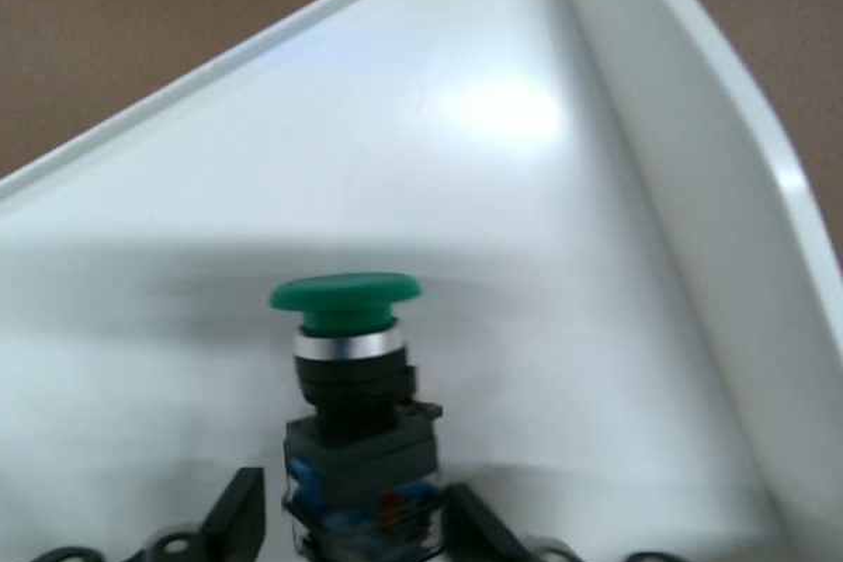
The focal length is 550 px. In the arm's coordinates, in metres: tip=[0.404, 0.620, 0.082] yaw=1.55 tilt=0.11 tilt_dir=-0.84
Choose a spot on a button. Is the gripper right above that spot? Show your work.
Button: pixel (353, 426)
Spot straight below the gripper: (361, 499)
Gap right in the picture ~ 0.000 m
Gap up in the picture ~ 0.029 m
Picture right, in the arm's axes = (cos(yaw), sin(yaw)) = (cos(1.55), sin(1.55)) = (0.021, 1.000)
Picture up, in the arm's axes = (-sin(yaw), cos(yaw)) = (-1.000, 0.021)
Move = gap right * picture right + gap up * picture up = 0.000 * (0.021, 1.000) + 0.029 * (-1.000, 0.021) = (-0.029, 0.001) m
Goal = tip + move = (0.404, 0.620) + (-0.029, 0.001) = (0.375, 0.621) m
Length of the move = sqrt((-0.029)**2 + 0.001**2) = 0.029 m
Lined up (within 0.02 m)? 0.029 >= 0.02, so no
